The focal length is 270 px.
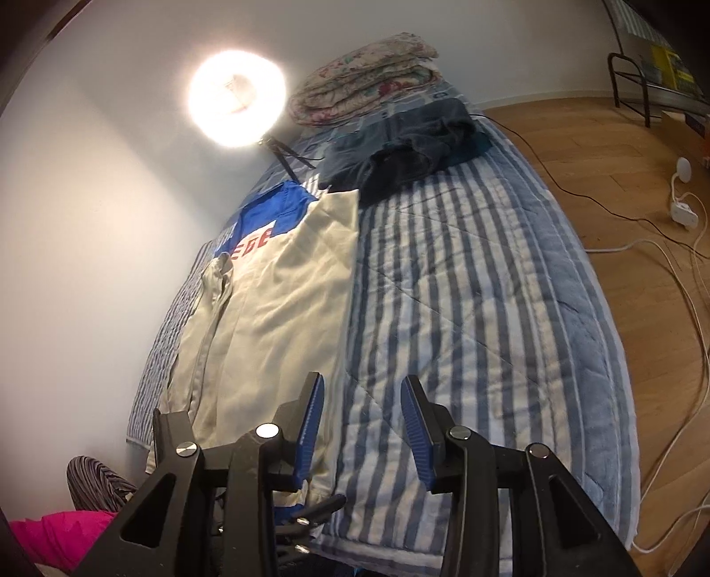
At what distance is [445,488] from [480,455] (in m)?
0.01

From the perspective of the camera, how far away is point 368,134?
49.4cm

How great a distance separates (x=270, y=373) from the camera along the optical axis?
1.036 feet

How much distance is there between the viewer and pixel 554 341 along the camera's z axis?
0.589ft

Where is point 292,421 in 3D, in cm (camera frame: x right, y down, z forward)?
(-2.2, 3.9, 8.6)

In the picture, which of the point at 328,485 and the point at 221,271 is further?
the point at 221,271

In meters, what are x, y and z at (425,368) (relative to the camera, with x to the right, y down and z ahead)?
(0.063, 0.055, 0.238)

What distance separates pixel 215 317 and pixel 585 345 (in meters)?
0.55

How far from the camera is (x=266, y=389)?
11.99 inches

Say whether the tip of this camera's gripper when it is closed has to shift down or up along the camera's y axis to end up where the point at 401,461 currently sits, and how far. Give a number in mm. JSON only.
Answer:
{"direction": "down", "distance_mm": 89}

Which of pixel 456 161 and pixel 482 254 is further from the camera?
pixel 456 161

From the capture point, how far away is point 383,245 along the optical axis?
36.1 centimetres

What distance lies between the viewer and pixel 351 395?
0.855 feet

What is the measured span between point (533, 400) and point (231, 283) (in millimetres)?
539

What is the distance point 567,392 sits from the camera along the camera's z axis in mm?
153

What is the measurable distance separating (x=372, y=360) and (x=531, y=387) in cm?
15.4

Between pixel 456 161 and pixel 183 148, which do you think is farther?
pixel 183 148

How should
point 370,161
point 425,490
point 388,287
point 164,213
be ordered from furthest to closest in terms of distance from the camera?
point 164,213 > point 370,161 > point 388,287 > point 425,490

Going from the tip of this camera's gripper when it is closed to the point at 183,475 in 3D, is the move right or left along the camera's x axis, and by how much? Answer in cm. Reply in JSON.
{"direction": "left", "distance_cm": 4.9}

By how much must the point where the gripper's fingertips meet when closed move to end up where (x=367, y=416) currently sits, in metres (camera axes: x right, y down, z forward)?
(0.010, 0.065, 0.109)

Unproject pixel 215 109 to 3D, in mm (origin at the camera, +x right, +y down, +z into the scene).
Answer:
(-413, -582, 567)

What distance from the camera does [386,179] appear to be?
429mm

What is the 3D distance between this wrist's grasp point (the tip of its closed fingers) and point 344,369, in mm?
156

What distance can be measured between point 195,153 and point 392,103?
0.89 meters

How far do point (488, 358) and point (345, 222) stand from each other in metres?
0.29

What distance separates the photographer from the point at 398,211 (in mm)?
388

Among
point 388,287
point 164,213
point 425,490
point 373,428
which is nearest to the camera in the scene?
point 425,490
